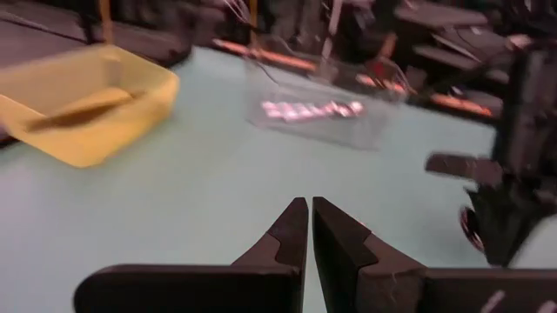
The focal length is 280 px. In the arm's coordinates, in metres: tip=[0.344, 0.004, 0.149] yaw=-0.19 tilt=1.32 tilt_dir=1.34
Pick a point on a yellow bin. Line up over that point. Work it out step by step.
Yellow bin: at (64, 83)
Where the gripper would land: below the picture
Offset right in the picture ≈ -0.293 m
Offset up in the picture ≈ 0.292 m
Picture right, in the arm's axes = (cos(yaw), sin(yaw)) = (cos(-0.19), sin(-0.19)) = (0.982, -0.189)
Picture up, in the arm's axes = (-sin(yaw), cos(yaw)) = (0.189, 0.982)
Move = offset right × picture right + offset up × picture up = -0.293 × (0.982, -0.189) + 0.292 × (0.189, 0.982) = (-0.233, 0.342) m
New position = tip + move = (0.344, 0.004) + (-0.233, 0.342) = (0.111, 0.346) m
Length of the move = √((-0.233)² + 0.342²) = 0.414 m
Lined up before moving (within 0.02 m)? 0.414 ≥ 0.02, so no
